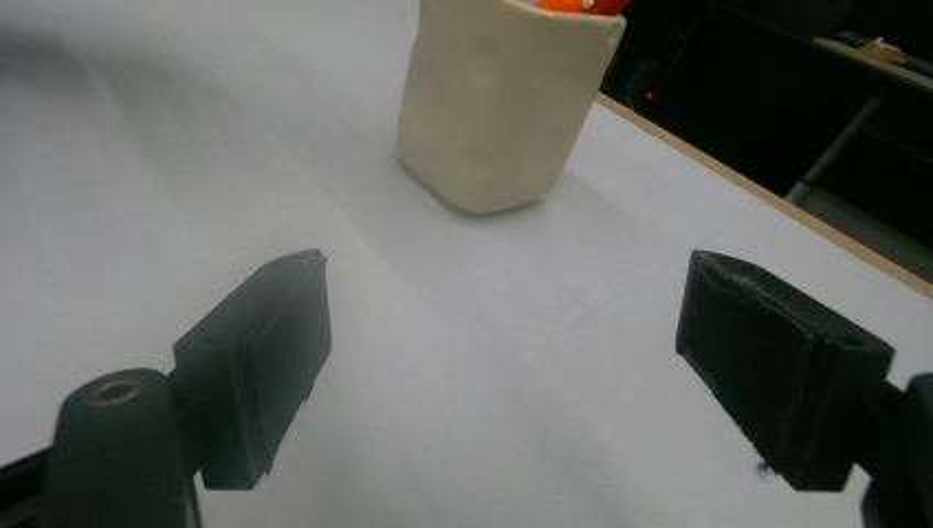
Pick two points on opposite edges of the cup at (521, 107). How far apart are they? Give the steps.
True span ≈ 10.0 cm
Edge pixels: (401, 107), (590, 107)
Span in the image = 590 - 401 = 189 px
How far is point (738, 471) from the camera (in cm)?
18.0
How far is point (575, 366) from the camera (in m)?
0.200
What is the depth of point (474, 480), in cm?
15.1
